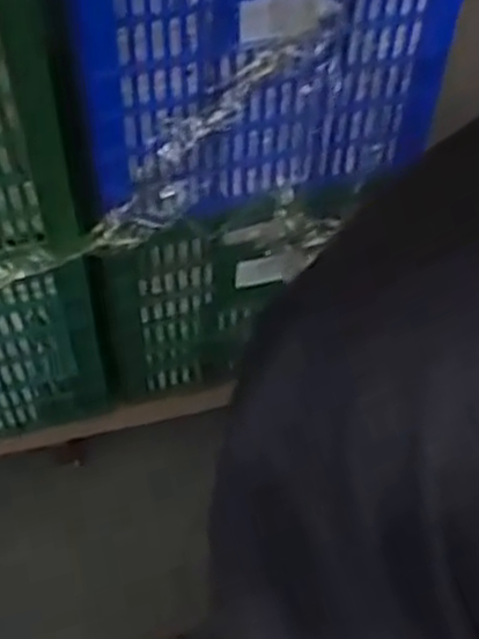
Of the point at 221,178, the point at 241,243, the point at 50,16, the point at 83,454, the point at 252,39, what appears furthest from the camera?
the point at 83,454

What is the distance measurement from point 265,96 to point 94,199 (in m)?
0.235

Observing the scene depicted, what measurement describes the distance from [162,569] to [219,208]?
75.5 centimetres

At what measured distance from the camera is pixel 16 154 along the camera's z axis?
36.97 inches

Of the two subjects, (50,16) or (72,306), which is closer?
(50,16)

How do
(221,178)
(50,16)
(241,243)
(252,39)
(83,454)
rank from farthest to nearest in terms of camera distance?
(83,454), (241,243), (221,178), (252,39), (50,16)

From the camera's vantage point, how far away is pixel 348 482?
0.213 meters

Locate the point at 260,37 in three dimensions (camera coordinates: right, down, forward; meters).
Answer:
(0.023, -0.297, 0.906)

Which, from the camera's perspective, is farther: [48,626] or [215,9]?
[48,626]

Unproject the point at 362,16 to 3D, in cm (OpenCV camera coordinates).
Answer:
(13.3, -32.6, 93.2)

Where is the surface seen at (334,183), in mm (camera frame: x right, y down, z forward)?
(120, -174, 1112)

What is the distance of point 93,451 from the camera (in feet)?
4.779

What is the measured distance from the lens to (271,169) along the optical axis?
1.067 m

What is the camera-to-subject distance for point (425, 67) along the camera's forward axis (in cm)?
100.6

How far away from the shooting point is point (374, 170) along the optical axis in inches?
41.93

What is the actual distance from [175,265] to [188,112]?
0.253 m

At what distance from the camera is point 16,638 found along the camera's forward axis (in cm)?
149.5

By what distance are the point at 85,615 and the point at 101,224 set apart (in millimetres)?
786

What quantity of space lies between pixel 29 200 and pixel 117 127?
0.136 metres

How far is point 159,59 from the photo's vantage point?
89.5cm

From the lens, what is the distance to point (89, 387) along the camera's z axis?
1.321m

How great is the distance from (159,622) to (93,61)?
103.0 cm
